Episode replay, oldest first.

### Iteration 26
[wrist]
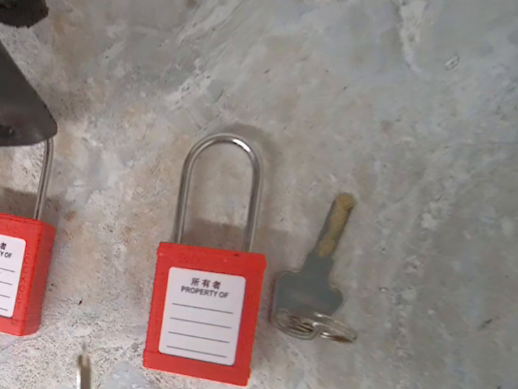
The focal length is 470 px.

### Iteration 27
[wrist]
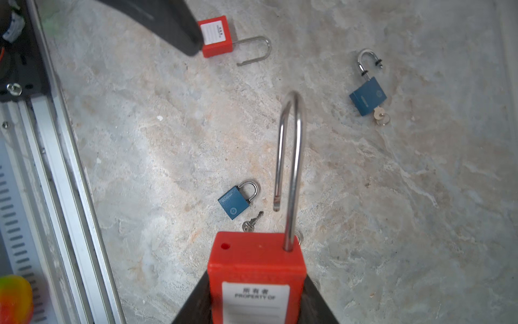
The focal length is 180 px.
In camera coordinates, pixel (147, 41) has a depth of 27.7 cm.
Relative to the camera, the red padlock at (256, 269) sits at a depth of 6.6 cm.
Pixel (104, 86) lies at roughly 27.6 cm from the camera.
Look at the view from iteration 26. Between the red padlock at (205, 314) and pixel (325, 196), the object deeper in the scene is pixel (325, 196).
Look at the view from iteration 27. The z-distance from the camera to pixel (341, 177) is 30.2 cm.
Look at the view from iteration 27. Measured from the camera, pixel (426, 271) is 31.8 cm away.
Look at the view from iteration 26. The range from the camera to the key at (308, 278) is 19.9 cm.
